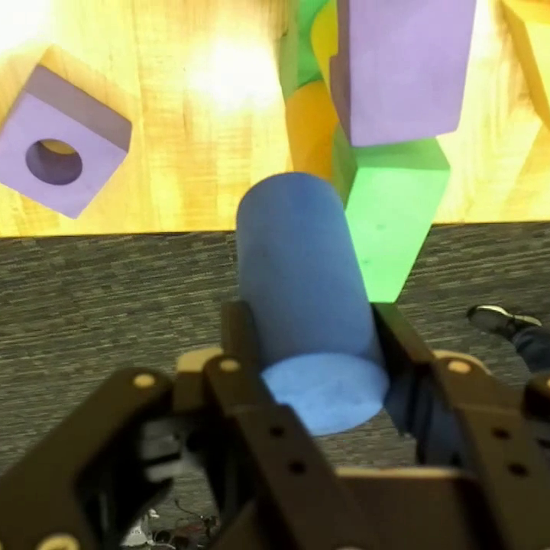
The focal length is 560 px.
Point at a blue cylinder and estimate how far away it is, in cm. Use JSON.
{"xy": [296, 244], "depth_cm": 16.9}
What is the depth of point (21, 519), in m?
0.081
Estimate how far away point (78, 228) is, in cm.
48.4
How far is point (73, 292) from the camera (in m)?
2.261
